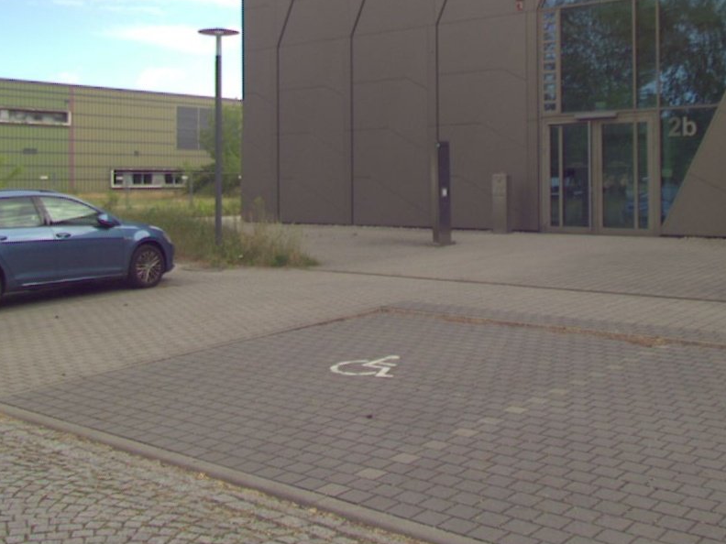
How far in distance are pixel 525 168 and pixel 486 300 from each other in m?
10.1

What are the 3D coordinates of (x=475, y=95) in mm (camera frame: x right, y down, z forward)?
(2646, -4041, 21276)

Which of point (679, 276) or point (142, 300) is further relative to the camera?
point (679, 276)

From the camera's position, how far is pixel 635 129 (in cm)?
1896

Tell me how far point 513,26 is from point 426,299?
1105cm

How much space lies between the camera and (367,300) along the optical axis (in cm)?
1139

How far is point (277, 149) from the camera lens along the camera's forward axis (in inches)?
1005

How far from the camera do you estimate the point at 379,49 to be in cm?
2299

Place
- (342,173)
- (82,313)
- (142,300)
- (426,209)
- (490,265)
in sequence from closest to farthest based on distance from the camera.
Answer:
(82,313) → (142,300) → (490,265) → (426,209) → (342,173)

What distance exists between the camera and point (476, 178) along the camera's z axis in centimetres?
2142

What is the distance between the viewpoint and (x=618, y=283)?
12207 millimetres

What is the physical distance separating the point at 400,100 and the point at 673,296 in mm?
12677

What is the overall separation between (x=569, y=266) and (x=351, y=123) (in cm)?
1084

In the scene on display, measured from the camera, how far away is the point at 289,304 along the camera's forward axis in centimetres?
1116

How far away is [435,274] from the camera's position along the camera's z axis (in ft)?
45.4

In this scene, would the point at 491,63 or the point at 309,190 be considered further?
the point at 309,190

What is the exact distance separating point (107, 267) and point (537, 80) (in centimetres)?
1141

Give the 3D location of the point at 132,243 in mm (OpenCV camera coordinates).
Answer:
(-3257, -407, 12914)

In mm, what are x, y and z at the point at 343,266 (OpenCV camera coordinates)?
(-322, -99, 15269)

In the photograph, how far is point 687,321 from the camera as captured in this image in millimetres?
9223

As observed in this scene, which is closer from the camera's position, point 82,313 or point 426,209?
point 82,313

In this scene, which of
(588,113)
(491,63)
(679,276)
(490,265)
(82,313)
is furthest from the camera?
(491,63)

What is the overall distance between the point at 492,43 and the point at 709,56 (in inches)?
931
